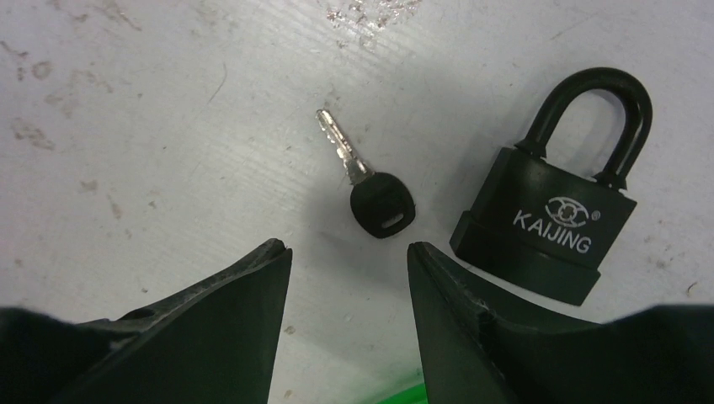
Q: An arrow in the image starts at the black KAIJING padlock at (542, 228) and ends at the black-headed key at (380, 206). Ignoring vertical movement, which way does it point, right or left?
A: left
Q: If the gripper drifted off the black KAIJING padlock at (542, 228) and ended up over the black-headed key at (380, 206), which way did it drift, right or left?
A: left
